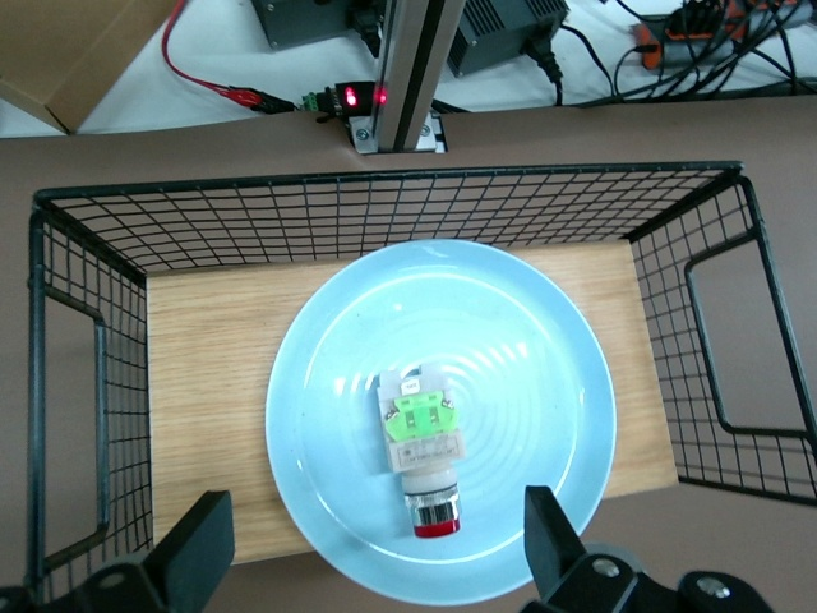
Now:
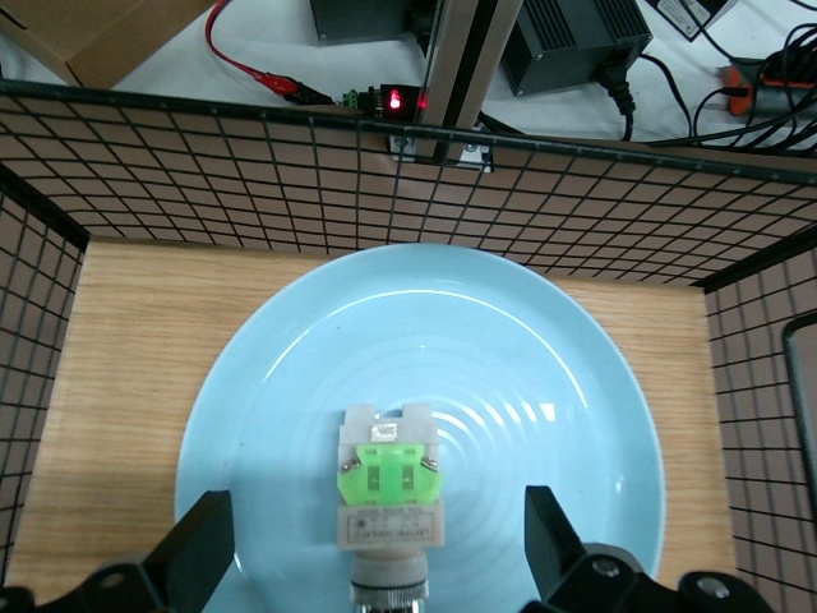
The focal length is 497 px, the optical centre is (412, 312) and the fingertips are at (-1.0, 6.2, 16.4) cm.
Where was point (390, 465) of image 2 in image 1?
[420, 409]
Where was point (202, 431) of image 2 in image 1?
[275, 409]
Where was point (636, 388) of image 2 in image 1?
[587, 327]
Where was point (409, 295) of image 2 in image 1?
[407, 281]
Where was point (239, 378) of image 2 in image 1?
[293, 366]
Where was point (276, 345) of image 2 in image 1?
[314, 337]
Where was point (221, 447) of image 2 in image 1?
[289, 419]
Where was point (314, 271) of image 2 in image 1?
[334, 276]
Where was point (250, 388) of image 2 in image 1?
[301, 372]
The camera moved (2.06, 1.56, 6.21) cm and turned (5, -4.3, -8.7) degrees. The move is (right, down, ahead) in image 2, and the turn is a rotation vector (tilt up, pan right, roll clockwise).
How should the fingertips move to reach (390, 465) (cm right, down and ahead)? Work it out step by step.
Same point in image 1: (420, 409)
Lens distortion: small
Corrected for the turn = (420, 409) rotated by (-5, 4.3, 8.7) degrees = (439, 458)
Disparity in x = 439 − 390 = 49 px
Pixels from centre = 439 − 412 = 27 px
Depth = (focal length × move right − pixels from centre × move ahead) ÷ disparity = (497 × 2.06 − 27 × 6.21) ÷ 49 = (1023.82 − 167.67) ÷ 49 = 856.15 ÷ 49 = 17.5 cm
Right of the camera = (x − centre x) × depth ÷ focal length = (390 − 412) × 17.5 ÷ 497 = -0.8 cm
Down from the camera = (y − centre y) × depth ÷ focal length = (465 − 312) × 17.5 ÷ 497 = 5.4 cm
From the fingertips = (right, down, depth) − fingertips = (-0.8, 5.4, 17.5) − (-1.0, 6.2, 16.4) = (0.2, -0.8, 1.1) cm
Would the fingertips close on that exact spot? maybe
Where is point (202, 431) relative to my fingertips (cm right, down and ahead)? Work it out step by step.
Same point in image 1: (275, 409)
Lens distortion: small
Corrected for the turn = (275, 409) rotated by (-5, 4.3, 8.7) degrees = (296, 433)
Disparity in x = 296 − 202 = 94 px
Pixels from centre = 296 − 412 = -116 px
Depth = (focal length × move right − pixels from centre × move ahead) ÷ disparity = (497 × 2.06 − (-116) × 6.21) ÷ 94 = (1023.82 − (-720.36)) ÷ 94 = 1744.18 ÷ 94 = 18.6 cm
Right of the camera = (x − centre x) × depth ÷ focal length = (202 − 412) × 18.6 ÷ 497 = -7.9 cm
Down from the camera = (y − centre y) × depth ÷ focal length = (431 − 312) × 18.6 ÷ 497 = 4.5 cm
From the fingertips = (right, down, depth) − fingertips = (-7.9, 4.5, 18.6) − (-1.0, 6.2, 16.4) = (-6.9, -1.7, 2.2) cm
Would the fingertips close on that exact spot? no
